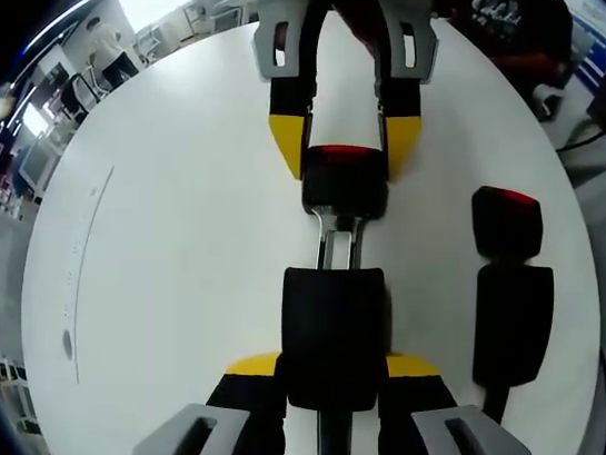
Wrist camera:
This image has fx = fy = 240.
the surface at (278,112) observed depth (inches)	4.9
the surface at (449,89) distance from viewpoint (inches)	7.3
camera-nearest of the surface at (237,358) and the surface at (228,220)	surface at (237,358)
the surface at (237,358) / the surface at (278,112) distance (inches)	5.9
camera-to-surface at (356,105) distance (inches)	7.5
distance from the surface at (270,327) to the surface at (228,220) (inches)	3.2
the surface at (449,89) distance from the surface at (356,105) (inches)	4.5
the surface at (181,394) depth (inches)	4.8
